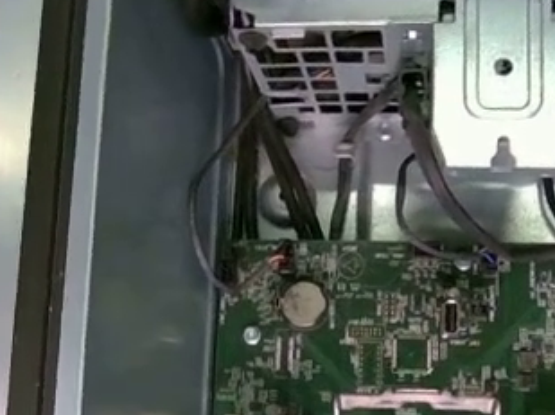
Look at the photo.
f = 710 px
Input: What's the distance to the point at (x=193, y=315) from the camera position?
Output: 29.7 cm
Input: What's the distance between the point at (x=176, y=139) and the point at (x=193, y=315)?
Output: 7.2 cm
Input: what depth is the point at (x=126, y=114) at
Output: 22.2 cm
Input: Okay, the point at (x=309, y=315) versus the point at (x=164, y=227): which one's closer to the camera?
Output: the point at (x=164, y=227)
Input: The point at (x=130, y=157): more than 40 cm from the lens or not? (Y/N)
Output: N
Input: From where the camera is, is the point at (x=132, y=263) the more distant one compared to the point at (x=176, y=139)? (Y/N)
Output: N
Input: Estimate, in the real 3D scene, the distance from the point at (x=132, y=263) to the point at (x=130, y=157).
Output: 3.3 cm
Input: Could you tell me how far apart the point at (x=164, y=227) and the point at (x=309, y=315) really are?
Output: 8.5 cm
